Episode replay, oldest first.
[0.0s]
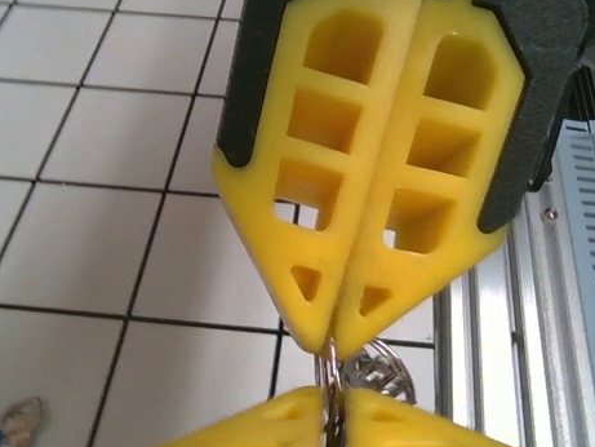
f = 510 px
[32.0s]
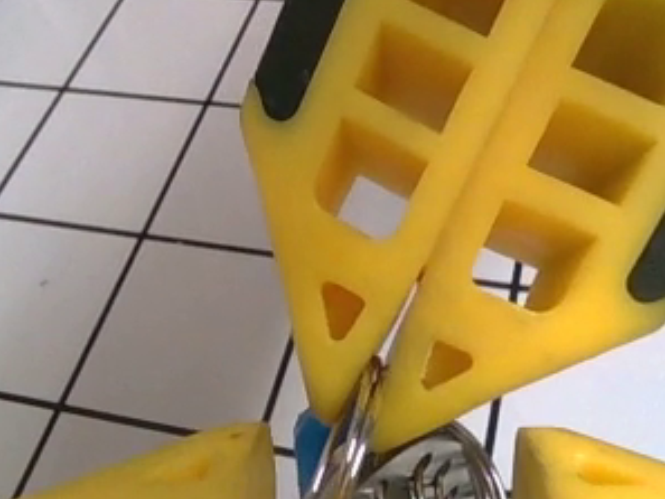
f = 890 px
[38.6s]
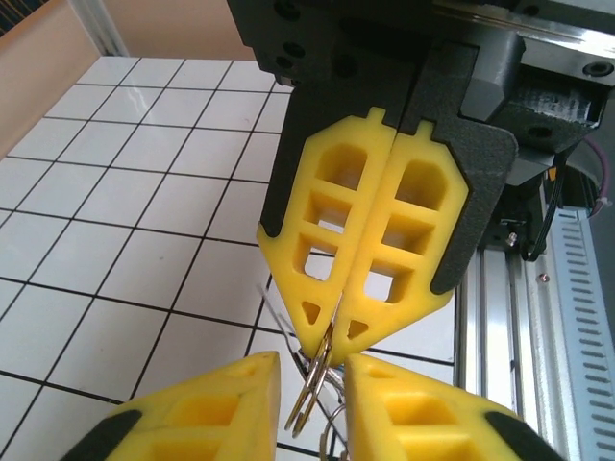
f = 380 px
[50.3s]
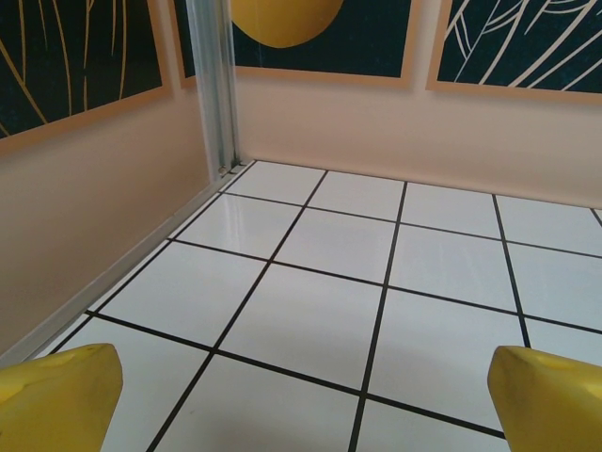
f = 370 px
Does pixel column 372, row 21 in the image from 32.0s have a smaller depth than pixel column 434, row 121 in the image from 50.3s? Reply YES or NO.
YES
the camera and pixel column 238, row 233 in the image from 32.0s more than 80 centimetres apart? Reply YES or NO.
NO
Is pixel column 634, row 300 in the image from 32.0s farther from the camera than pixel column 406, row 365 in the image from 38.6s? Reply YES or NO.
NO
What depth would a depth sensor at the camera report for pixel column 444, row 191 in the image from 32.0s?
About 9.4 centimetres
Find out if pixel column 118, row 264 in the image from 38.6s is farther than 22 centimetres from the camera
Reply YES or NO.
YES
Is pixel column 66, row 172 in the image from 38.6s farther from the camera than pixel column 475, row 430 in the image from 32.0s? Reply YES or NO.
YES
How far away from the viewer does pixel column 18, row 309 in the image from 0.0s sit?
About 34.3 centimetres
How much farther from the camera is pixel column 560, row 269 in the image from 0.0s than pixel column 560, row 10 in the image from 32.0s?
25.5 centimetres
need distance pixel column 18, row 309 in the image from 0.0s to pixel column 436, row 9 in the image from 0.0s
About 34.7 centimetres
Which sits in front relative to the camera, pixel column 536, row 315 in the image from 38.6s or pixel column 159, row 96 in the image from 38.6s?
Pixel column 536, row 315 in the image from 38.6s
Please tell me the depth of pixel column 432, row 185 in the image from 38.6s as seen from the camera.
About 9.4 centimetres
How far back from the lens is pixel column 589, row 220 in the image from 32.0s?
About 9.3 centimetres
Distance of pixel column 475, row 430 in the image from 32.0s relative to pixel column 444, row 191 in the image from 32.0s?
About 31.6 centimetres
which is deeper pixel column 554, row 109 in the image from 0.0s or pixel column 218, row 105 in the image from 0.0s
Pixel column 218, row 105 in the image from 0.0s
